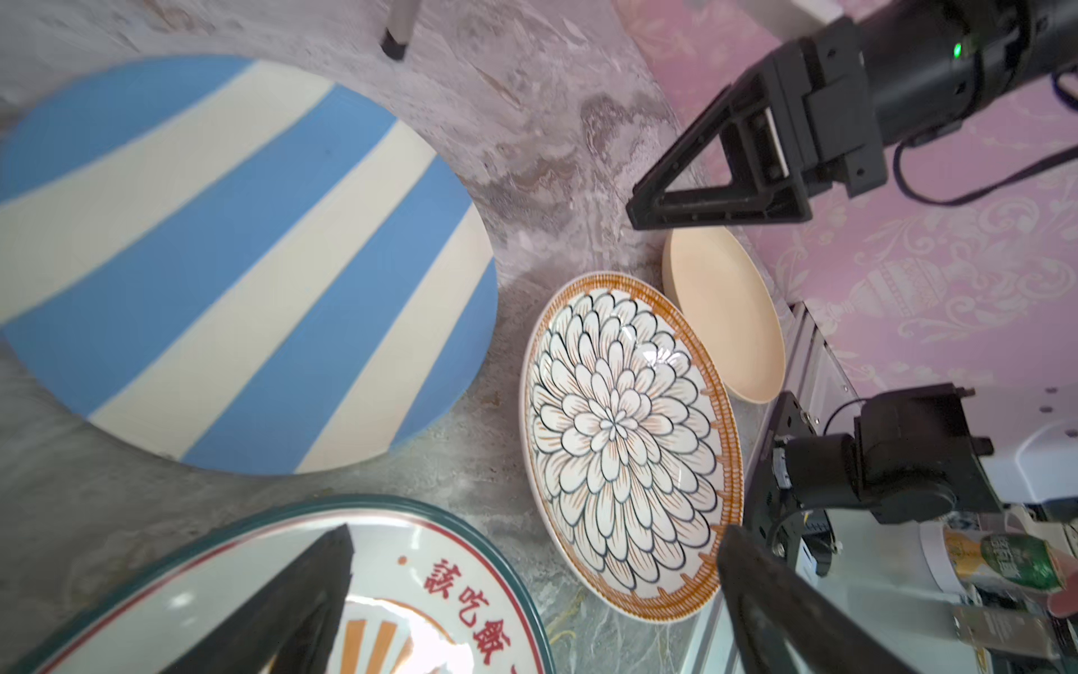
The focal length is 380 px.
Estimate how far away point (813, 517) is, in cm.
39.9
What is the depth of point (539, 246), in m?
0.297
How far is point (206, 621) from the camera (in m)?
0.127
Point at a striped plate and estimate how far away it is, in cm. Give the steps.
Pixel: (249, 282)
Opposite edges: (248, 60), (248, 473)
Size in the image = 473 - 60 = 413 px
Actual size ≈ 19.6 cm
Distance from the camera = focal length × actual size / size in the image = 380 × 19.6 / 413 = 18.0 cm
